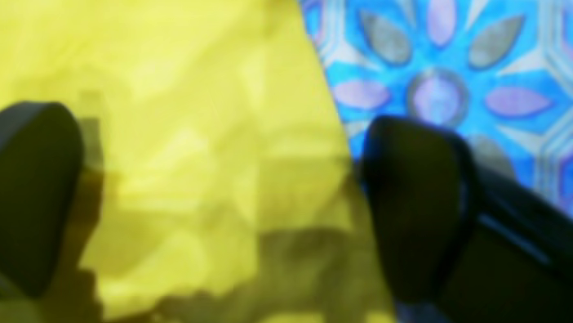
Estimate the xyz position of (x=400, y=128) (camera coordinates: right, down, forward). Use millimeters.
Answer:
(20, -6, 88)

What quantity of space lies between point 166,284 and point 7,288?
5.0 cm

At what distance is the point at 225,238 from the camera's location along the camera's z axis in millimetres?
119

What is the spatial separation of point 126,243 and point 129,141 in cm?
2.8

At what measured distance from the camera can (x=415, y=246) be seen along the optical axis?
0.083m

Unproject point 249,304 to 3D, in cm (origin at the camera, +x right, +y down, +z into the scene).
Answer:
(-1.0, 3.8, 11.8)

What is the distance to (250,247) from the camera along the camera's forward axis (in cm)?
11.9

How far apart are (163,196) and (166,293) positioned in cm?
2.6

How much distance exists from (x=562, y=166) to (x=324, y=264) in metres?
0.068

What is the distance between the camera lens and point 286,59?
12.5 centimetres

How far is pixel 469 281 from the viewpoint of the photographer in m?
0.076

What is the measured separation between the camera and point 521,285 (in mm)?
67

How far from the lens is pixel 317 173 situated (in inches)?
4.84

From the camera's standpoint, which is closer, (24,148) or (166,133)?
(24,148)

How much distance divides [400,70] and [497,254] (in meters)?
0.071

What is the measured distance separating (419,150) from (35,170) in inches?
2.63

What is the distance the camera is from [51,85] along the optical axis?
4.58 inches

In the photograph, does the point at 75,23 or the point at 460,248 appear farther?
the point at 75,23

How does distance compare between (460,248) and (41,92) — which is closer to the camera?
(460,248)

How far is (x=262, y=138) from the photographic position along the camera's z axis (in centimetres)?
12.2

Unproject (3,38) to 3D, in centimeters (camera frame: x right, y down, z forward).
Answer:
(-7.9, -3.5, 11.5)
